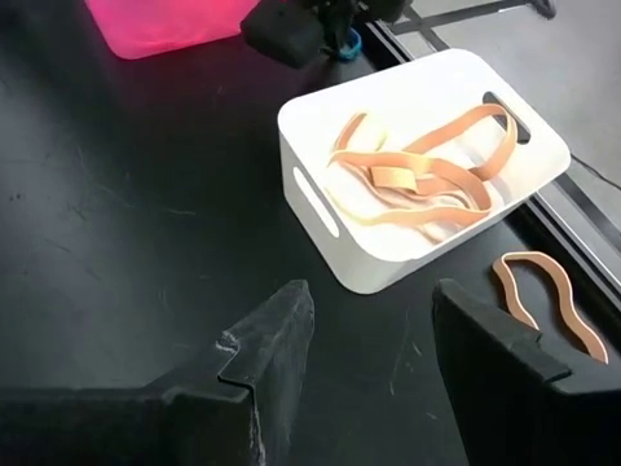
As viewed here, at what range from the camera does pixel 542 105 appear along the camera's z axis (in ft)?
5.790

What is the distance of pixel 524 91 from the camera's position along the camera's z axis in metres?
1.793

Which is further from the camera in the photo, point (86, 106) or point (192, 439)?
point (86, 106)

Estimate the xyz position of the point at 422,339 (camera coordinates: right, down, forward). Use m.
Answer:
(0.083, 0.079, 0.308)

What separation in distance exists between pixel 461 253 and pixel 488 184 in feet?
0.213

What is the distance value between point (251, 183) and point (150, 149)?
0.292ft

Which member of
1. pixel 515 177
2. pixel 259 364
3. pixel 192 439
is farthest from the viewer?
pixel 515 177

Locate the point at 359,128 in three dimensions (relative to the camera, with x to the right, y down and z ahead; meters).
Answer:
(0.041, -0.087, 0.347)

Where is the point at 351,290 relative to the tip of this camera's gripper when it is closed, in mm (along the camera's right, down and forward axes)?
(13, 25, 209)

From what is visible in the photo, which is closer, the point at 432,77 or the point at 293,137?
the point at 293,137

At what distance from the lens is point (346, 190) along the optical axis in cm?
35.1

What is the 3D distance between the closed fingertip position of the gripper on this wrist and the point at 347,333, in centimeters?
20.3

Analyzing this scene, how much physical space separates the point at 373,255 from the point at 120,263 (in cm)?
18.3

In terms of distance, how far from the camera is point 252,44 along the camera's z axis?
351 millimetres

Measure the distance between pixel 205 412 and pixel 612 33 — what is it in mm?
2862

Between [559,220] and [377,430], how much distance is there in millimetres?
240

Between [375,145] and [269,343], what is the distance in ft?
0.993

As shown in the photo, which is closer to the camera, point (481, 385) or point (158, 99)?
point (481, 385)

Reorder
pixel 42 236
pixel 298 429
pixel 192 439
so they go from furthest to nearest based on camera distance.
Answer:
pixel 42 236
pixel 298 429
pixel 192 439

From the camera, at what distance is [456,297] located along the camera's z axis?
0.089 m

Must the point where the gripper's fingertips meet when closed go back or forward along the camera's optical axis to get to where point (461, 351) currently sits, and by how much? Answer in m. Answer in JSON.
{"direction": "back", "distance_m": 0.024}

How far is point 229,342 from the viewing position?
0.071 m

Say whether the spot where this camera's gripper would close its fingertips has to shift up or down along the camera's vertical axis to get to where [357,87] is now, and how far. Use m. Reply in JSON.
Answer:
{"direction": "up", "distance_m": 0.128}

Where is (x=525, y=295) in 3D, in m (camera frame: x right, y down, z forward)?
(0.178, 0.052, 0.335)

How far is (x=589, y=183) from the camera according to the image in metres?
1.576

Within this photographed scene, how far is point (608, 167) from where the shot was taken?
1630 mm

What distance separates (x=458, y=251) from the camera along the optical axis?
1.142 ft
